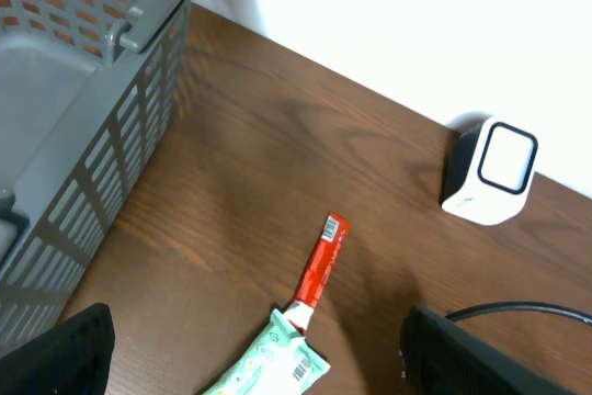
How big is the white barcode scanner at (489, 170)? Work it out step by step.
Actual size ≈ 13.9 cm
Edge pixels: (474, 222), (504, 122)
Size in the image = sqrt((504 - 474)^2 + (222 - 122)^2) = 104 px
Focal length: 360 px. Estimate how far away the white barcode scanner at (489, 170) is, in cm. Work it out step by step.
Distance from the camera = focal length * actual size / size in the image = 360 * 13.9 / 104 = 48.1 cm
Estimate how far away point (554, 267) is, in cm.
50.9
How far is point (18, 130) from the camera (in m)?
0.40
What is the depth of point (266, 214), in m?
0.45
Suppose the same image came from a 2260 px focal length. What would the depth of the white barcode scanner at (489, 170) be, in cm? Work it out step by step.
Distance from the camera = focal length * actual size / size in the image = 2260 * 13.9 / 104 = 302.1 cm
